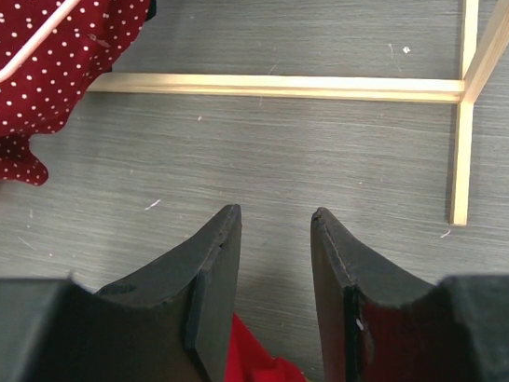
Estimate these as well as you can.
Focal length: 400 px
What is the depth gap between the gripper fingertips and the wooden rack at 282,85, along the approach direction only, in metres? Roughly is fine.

around 0.28 metres

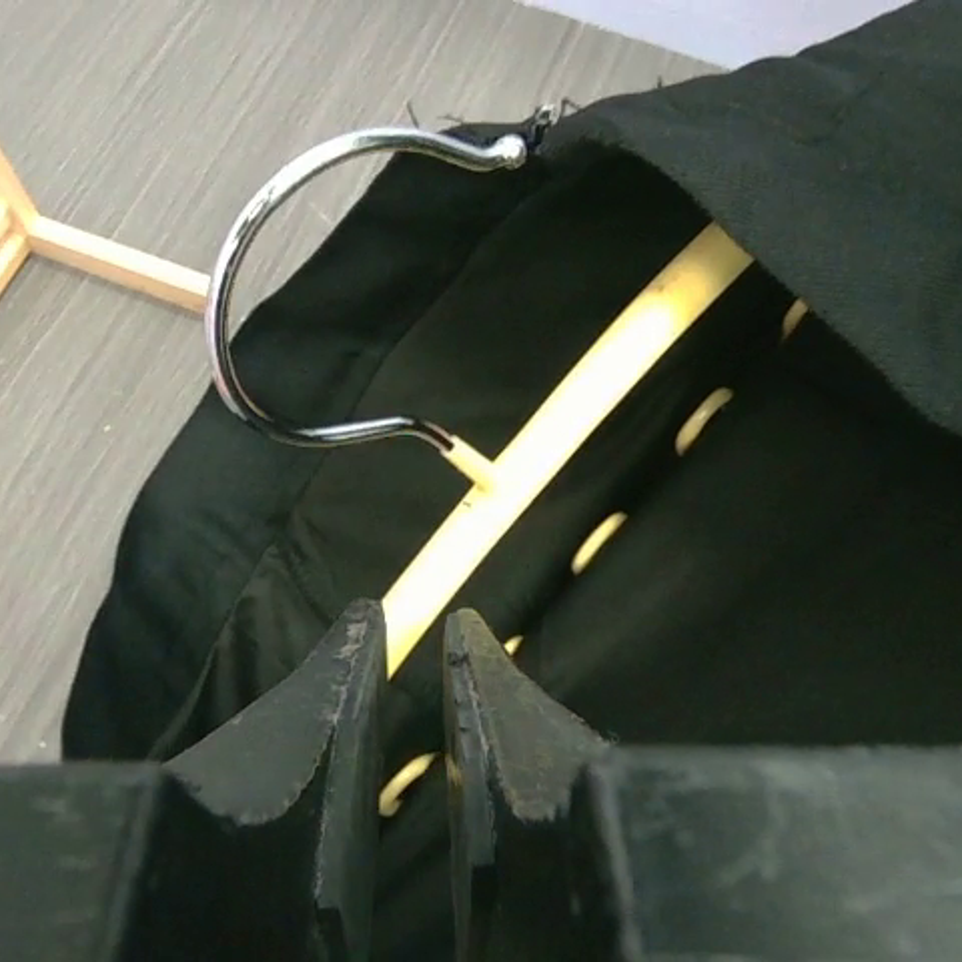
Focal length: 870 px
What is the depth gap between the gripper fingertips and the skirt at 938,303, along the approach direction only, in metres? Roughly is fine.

around 0.03 metres

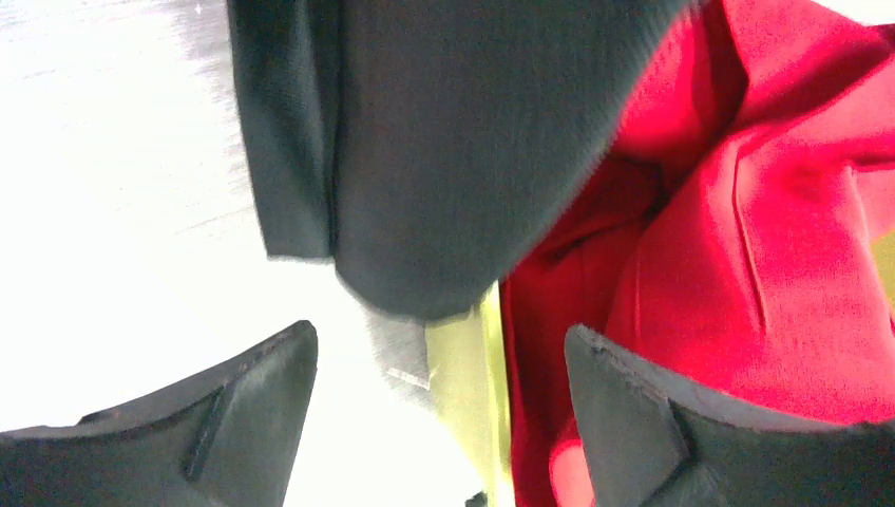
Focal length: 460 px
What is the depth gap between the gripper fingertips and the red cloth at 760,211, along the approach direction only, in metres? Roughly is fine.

around 0.05 metres

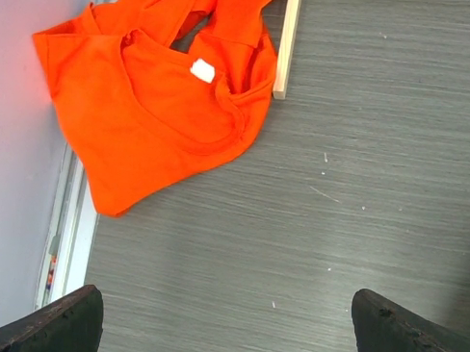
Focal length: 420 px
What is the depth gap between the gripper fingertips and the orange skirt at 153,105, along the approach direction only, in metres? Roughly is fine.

around 0.30 metres

